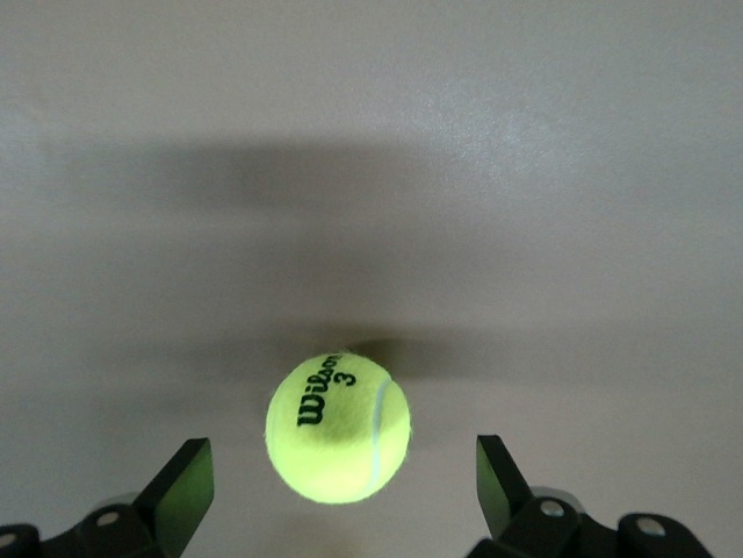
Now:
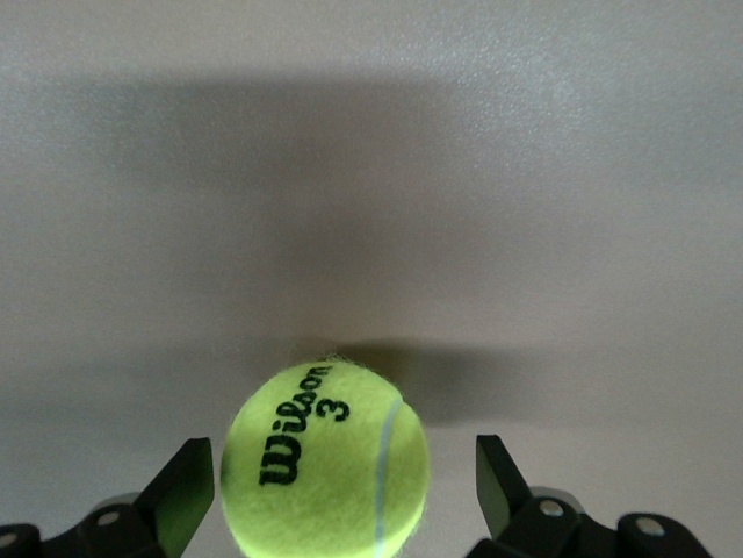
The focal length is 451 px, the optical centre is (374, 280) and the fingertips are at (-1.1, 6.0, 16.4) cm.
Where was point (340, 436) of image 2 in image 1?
[350, 395]
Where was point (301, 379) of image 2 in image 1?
[322, 362]
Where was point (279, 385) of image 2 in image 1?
[307, 366]
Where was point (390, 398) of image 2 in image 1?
[383, 375]
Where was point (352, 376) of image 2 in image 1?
[356, 360]
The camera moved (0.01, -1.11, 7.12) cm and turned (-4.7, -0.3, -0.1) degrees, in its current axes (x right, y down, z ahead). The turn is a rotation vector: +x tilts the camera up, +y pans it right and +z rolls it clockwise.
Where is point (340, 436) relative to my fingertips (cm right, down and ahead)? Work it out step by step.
Match in image 1: (350, 395)
Lens distortion: small
Corrected for the turn = (350, 395) rotated by (4.7, 0.3, 0.1) degrees = (353, 356)
Disparity in y = 356 - 436 = -80 px
Pixels from centre = 356 - 280 = 76 px
Depth = (focal length * move down - pixels from centre * move ahead) / disparity = (451 * (-1.11) - 76 * 7.12) / (-80) = (-500.61 - 541.12) / (-80) = -1041.73 / (-80) = 13.0 cm
Right of the camera = (x - centre x) * depth / focal length = (340 - 374) * 13.0 / 451 = -1.0 cm
Down from the camera = (y - centre y) * depth / focal length = (436 - 280) * 13.0 / 451 = 4.5 cm
Offset = (right, down, depth) - fingertips = (-1.0, 4.5, 13.0) - (-1.1, 6.0, 16.4) = (0.1, -1.5, -3.4) cm
Between the fingers? no
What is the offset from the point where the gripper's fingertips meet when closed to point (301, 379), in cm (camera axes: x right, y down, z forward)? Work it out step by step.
Match in image 1: (322, 362)
Lens distortion: small
Corrected for the turn = (322, 362) rotated by (4.7, 0.3, 0.1) degrees = (325, 324)
Disparity in y = 324 - 379 = -55 px
Pixels from centre = 324 - 280 = 44 px
Depth = (focal length * move down - pixels from centre * move ahead) / disparity = (451 * (-1.11) - 44 * 7.12) / (-55) = (-500.61 - 313.28) / (-55) = -813.89 / (-55) = 14.8 cm
Right of the camera = (x - centre x) * depth / focal length = (301 - 374) * 14.8 / 451 = -2.4 cm
Down from the camera = (y - centre y) * depth / focal length = (379 - 280) * 14.8 / 451 = 3.2 cm
Offset = (right, down, depth) - fingertips = (-2.4, 3.2, 14.8) - (-1.1, 6.0, 16.4) = (-1.3, -2.8, -1.6) cm
Between the fingers? no
